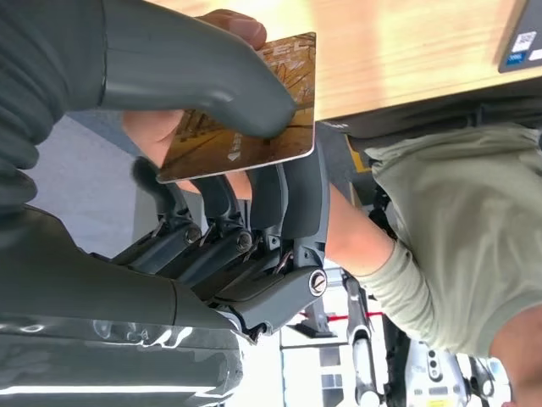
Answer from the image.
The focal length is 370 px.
Which one's nearer, point column 479, row 315 or point column 439, row 140?
[A] point column 439, row 140
[B] point column 479, row 315
Answer: B
does point column 501, row 242 exceed 10 in in distance from the camera
[A] Yes
[B] No
Answer: A
I'd like the distance from the camera to point column 465, row 281.
[A] 170.7 in
[B] 22.8 in
[C] 44.6 in
[D] 87.2 in
Answer: B
how far away is point column 465, row 281 from point column 439, row 140
[A] 18.5 in
[B] 10.9 in
Answer: B
If I'm looking through this camera, how far away is point column 515, row 201?
[A] 23.2 in
[B] 55.7 in
[C] 15.0 in
[D] 36.0 in
Answer: A
distance camera point column 434, row 309
[A] 12.6 in
[B] 23.7 in
Answer: B
